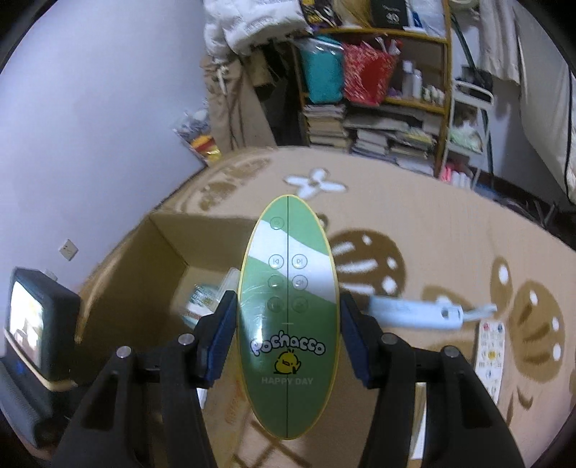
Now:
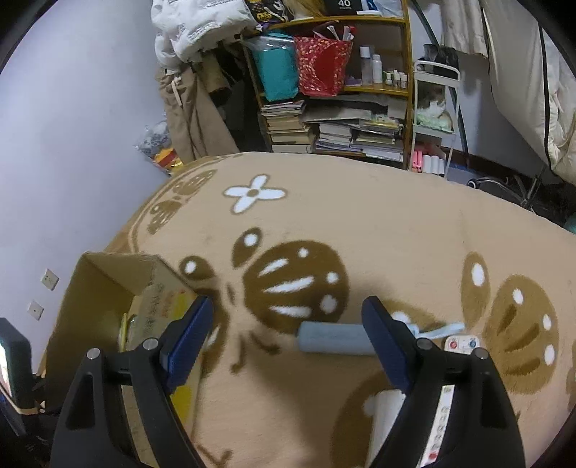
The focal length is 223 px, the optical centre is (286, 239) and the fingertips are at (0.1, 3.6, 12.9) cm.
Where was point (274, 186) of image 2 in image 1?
[334, 180]
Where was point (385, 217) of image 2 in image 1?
[431, 218]
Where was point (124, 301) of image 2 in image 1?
[176, 270]
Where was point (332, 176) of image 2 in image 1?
[385, 178]
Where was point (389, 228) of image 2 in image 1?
[435, 227]
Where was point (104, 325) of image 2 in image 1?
[153, 295]
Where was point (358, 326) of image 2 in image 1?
[417, 303]
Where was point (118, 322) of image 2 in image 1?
[170, 292]
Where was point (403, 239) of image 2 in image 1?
[446, 238]
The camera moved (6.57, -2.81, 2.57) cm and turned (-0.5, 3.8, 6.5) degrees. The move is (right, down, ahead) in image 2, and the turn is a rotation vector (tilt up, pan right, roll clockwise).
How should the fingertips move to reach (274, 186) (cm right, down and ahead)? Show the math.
Match in image 1: (334, 180)
Lens distortion: too large to triangulate
Estimated depth ≈ 35.1 cm
Right of the camera ≈ -2.0 cm
Down from the camera ≈ -8.5 cm
From the fingertips = (right, down, depth) − fingertips = (-2.0, -8.5, 35.1) − (0.1, 3.6, 12.9) = (-2.1, -12.1, 22.2) cm
Would closing now pinch that exact spot? no
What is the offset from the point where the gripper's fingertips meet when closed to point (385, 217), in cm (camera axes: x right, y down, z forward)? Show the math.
Match in image 1: (431, 218)
Lens distortion: too large to triangulate
Estimated depth ≈ 27.1 cm
Right of the camera ≈ 13.0 cm
Down from the camera ≈ -2.9 cm
From the fingertips = (right, down, depth) − fingertips = (13.0, -2.9, 27.1) − (0.1, 3.6, 12.9) = (12.9, -6.5, 14.2) cm
Would closing now pinch that exact spot? no
